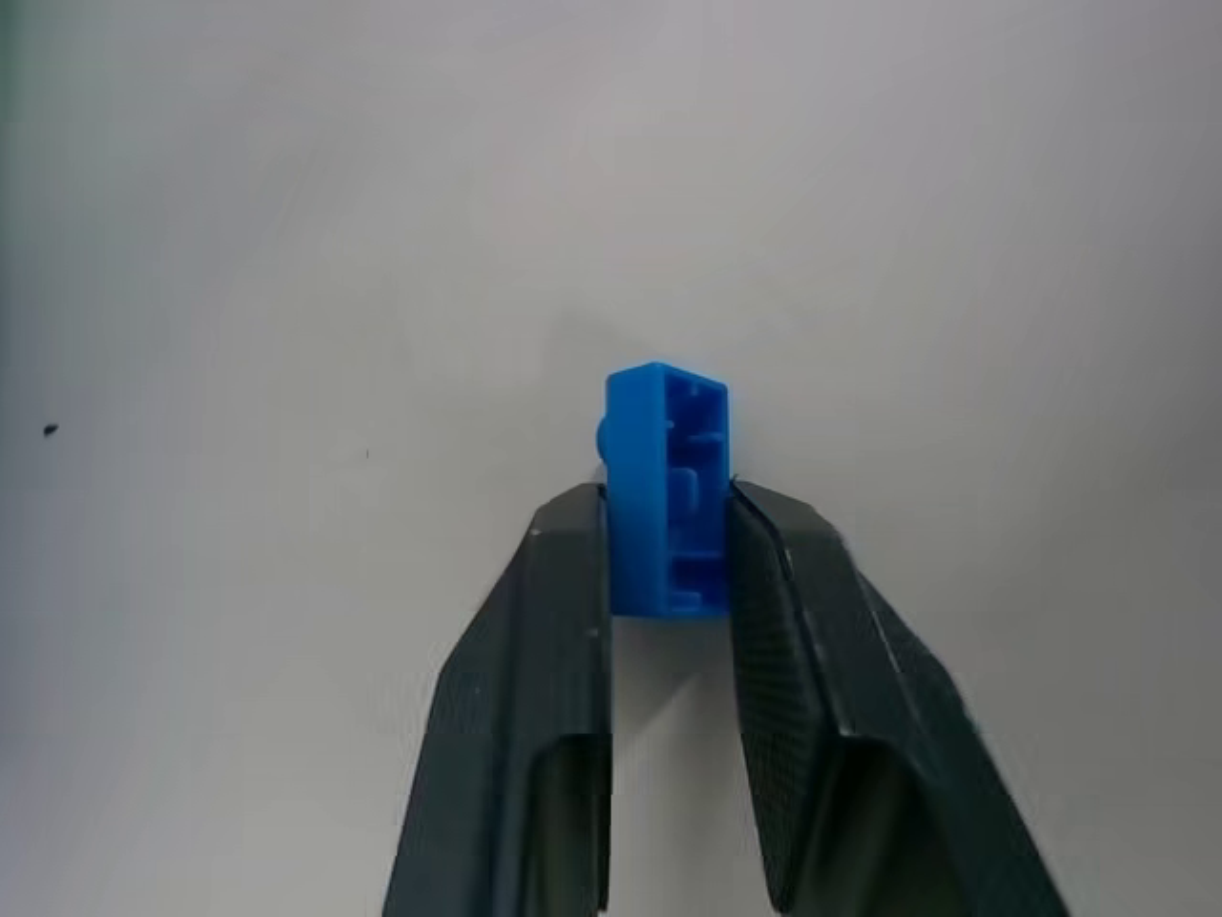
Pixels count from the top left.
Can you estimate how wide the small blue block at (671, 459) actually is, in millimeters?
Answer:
16 mm
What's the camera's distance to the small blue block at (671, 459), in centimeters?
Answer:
10.1 cm
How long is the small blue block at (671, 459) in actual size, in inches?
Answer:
1.2 in
